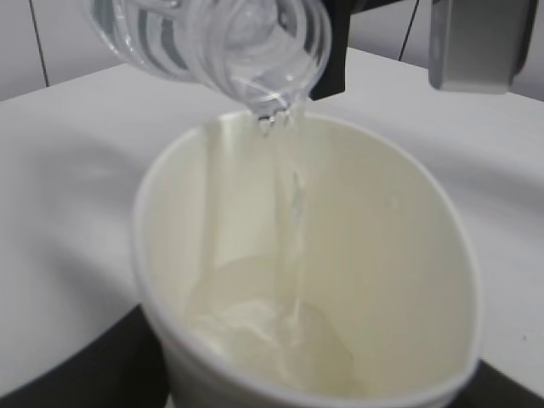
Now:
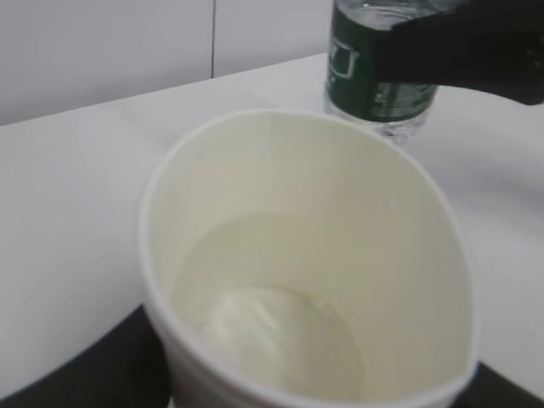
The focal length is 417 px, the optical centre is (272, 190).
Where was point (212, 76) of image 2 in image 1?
[47, 84]
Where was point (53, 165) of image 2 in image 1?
out of view
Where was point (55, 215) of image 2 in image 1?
out of view
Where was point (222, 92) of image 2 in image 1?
[55, 101]
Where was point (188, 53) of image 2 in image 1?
[7, 63]
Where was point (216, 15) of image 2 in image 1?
[34, 18]
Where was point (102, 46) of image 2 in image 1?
out of view
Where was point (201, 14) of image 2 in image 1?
[14, 19]
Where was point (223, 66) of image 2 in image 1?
[59, 72]
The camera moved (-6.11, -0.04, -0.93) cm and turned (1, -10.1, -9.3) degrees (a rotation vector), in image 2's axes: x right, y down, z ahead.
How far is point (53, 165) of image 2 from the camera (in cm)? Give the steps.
Same point in image 1: out of view, so can't triangulate
Estimated depth ≈ 28.2 cm
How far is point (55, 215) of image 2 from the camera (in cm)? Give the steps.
Same point in image 1: out of view, so can't triangulate
Estimated depth ≈ 24.4 cm
